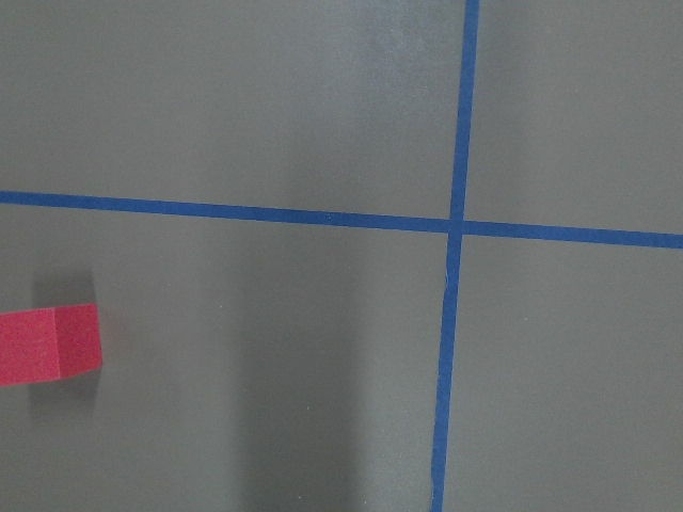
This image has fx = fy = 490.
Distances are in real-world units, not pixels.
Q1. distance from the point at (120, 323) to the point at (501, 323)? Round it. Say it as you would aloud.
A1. twenty-nine centimetres

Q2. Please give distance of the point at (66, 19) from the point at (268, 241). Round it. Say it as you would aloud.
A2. twenty-four centimetres

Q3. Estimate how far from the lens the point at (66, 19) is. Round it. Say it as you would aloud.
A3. thirty-nine centimetres

